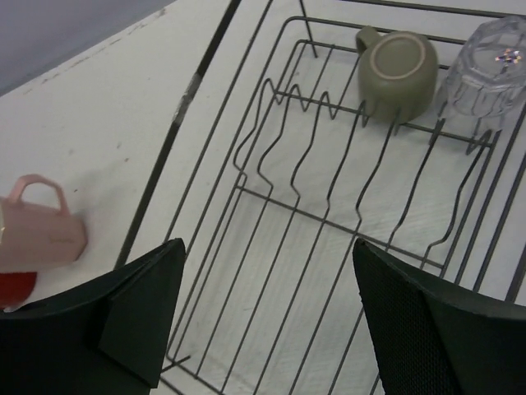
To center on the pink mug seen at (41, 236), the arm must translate left.
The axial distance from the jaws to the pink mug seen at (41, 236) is 117 mm.
